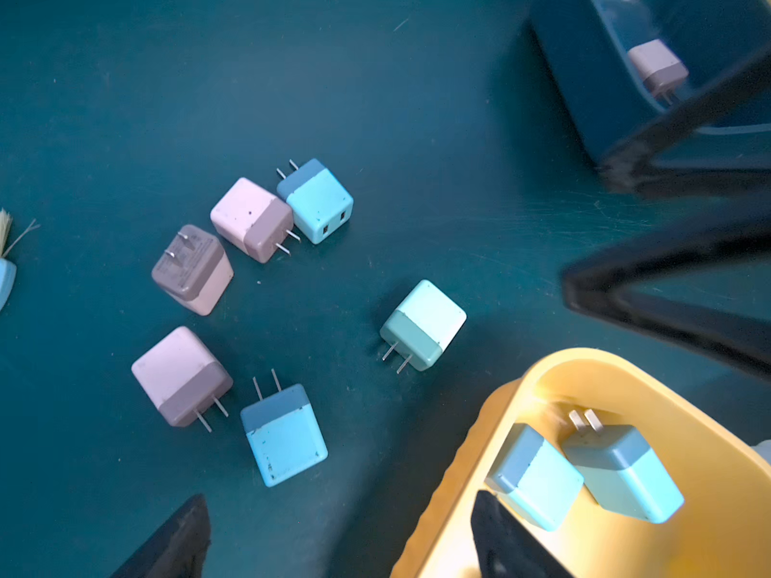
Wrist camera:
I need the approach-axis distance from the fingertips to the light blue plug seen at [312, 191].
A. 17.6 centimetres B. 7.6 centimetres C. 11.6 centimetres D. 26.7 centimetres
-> A
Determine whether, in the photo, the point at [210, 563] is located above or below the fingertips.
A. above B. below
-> B
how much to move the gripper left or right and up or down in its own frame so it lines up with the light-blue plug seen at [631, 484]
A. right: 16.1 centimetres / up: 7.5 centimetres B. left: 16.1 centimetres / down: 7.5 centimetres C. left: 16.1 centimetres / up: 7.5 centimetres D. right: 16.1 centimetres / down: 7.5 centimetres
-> D
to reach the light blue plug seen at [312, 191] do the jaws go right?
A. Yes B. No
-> B
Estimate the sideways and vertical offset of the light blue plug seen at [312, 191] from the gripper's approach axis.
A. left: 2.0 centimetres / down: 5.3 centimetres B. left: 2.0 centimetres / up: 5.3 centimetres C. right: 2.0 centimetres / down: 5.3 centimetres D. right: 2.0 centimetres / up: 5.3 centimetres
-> B
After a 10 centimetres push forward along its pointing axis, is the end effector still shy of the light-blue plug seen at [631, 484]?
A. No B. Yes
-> A
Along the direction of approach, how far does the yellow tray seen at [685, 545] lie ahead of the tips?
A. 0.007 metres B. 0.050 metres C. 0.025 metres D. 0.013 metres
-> B
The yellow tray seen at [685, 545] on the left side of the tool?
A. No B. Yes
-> A
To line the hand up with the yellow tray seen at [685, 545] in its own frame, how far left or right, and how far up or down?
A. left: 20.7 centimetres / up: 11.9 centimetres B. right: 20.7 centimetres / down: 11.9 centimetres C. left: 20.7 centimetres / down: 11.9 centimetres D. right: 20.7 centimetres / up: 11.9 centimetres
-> B
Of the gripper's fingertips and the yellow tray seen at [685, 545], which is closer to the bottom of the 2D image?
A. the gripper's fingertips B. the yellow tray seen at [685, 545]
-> B
